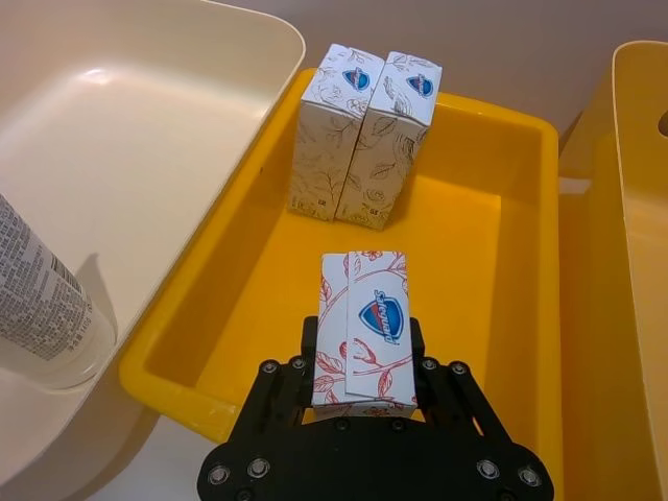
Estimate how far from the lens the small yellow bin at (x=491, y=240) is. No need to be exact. 30 centimetres
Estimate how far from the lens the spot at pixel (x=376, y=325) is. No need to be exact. 15 centimetres
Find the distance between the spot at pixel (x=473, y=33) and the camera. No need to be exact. 28 centimetres
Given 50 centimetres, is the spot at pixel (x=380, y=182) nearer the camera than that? yes
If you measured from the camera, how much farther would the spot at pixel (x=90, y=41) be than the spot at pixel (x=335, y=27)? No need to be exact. 6 centimetres
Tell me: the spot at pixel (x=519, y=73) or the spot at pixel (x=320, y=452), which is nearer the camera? the spot at pixel (x=320, y=452)
